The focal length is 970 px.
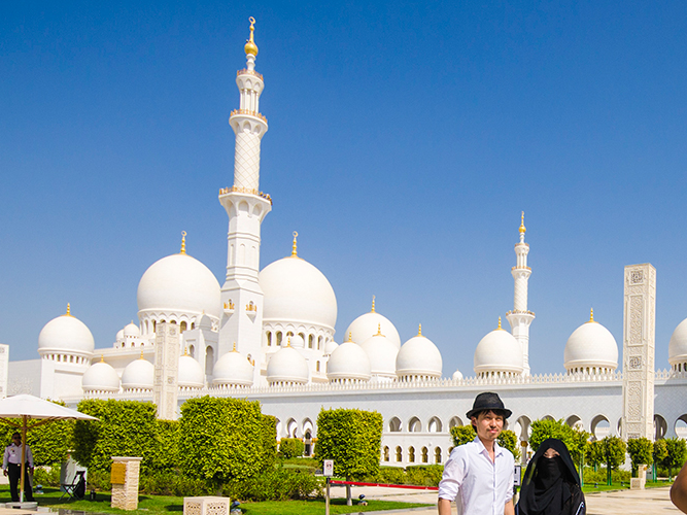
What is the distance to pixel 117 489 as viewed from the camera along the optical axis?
17.0 m

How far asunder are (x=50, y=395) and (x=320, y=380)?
46.0 ft

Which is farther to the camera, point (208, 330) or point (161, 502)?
point (208, 330)

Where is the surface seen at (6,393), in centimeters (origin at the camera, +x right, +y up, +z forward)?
(-1744, -719, 5461)

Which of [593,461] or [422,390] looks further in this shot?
[422,390]

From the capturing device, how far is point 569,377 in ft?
110

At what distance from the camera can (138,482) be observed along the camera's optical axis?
18.8 metres

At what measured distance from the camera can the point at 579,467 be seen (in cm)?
2437

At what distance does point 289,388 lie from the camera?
4192 cm

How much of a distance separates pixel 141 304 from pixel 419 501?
33.5m

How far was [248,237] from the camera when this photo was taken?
43.8 meters

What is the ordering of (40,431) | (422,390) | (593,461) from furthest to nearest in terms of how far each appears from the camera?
(422,390) → (593,461) → (40,431)

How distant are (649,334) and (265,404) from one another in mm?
18285

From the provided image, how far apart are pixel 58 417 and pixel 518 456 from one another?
42.4 feet

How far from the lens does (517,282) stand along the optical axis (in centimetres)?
4093

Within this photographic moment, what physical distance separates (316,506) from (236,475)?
1728 mm

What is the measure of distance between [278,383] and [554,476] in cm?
3852

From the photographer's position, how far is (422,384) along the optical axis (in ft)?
124

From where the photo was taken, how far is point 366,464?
21.1 metres

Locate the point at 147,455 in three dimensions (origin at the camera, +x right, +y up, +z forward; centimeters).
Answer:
(-384, -397, 2029)

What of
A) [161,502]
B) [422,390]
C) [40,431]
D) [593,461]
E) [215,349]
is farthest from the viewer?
[215,349]

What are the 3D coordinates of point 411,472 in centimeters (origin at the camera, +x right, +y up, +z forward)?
(182, -573, 2591)

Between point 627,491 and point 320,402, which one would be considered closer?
point 627,491
